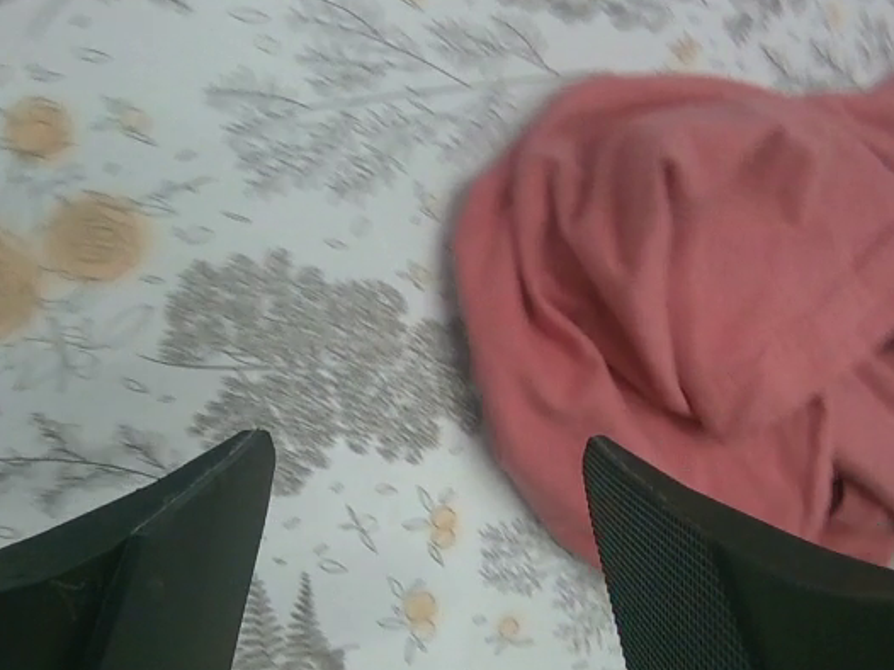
Is the red cloth at [716, 276] still farther away than 160mm along the line the tool tip is pointing? True or false?
Answer:
False
hmm, the red cloth at [716, 276]... left of my hand or right?
Answer:
Right
